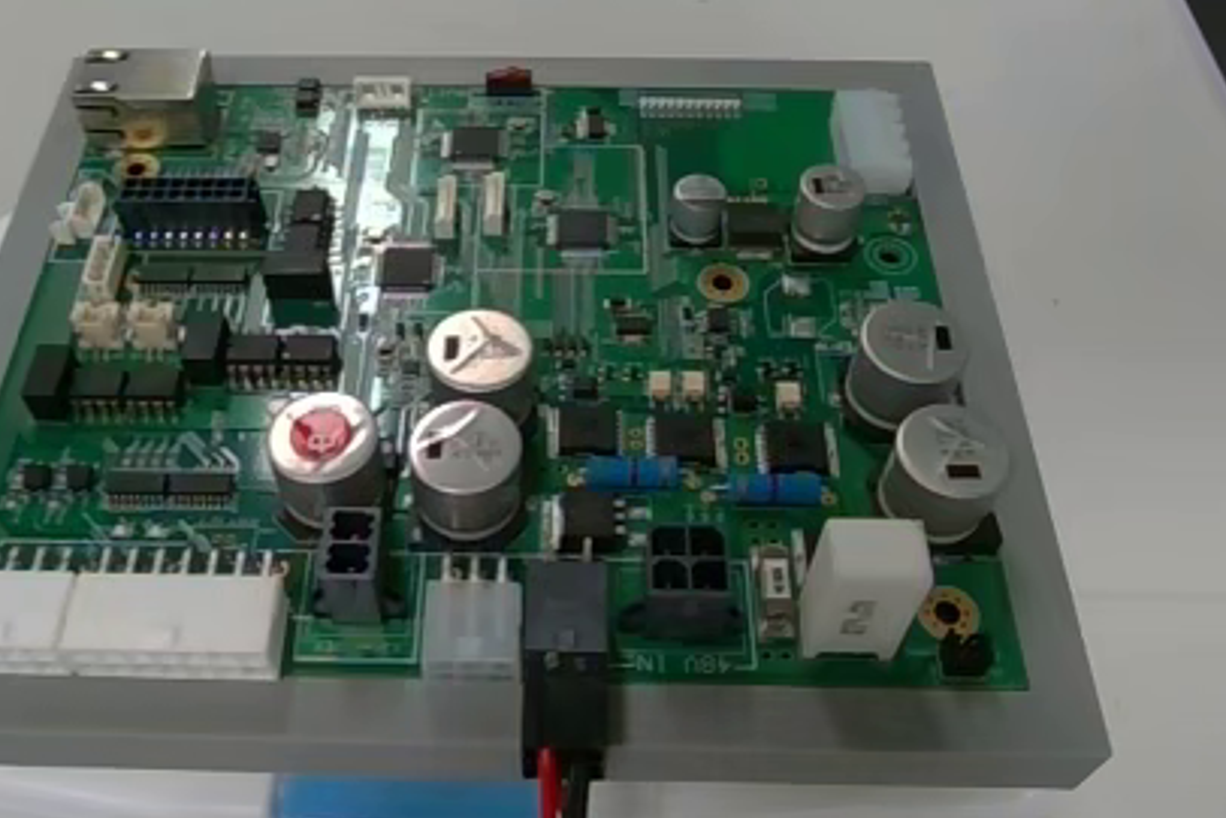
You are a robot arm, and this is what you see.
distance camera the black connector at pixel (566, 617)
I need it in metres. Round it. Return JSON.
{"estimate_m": 0.17}

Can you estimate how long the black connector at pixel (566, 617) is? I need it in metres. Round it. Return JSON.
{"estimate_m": 0.03}

